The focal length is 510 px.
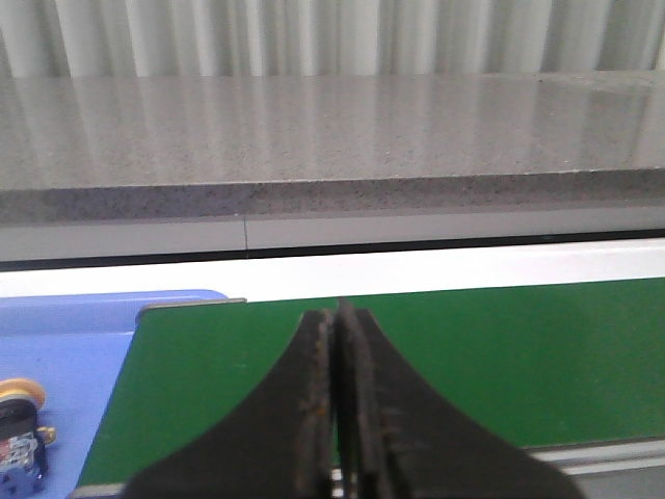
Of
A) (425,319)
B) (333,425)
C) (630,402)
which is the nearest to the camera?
(333,425)

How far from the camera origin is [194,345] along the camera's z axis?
0.34 metres

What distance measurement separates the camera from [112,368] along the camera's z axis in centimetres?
41.3

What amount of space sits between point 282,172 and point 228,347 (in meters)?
0.26

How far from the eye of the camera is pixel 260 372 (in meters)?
0.32

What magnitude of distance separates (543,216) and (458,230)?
0.10m

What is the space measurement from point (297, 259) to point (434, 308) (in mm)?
226

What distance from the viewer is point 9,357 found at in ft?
1.40

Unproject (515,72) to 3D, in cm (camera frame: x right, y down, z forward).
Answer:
(37.5, -31.6, 105.3)

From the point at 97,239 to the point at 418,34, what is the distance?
2.429 feet

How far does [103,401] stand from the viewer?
0.38 m

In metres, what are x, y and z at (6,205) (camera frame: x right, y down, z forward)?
(-0.329, -0.021, 0.518)

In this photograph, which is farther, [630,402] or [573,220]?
[573,220]

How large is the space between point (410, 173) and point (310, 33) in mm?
567

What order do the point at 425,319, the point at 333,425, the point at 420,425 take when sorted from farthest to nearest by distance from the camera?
the point at 425,319 → the point at 333,425 → the point at 420,425

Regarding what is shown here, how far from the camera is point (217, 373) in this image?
31.7cm

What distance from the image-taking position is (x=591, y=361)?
326mm

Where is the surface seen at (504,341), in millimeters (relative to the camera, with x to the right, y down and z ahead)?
(115, 77, 344)

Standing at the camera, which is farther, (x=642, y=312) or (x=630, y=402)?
(x=642, y=312)

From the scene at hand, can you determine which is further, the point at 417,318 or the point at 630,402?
the point at 417,318

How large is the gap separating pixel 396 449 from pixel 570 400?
0.907 ft

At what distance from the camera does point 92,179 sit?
535 millimetres

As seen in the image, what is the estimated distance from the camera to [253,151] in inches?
24.26
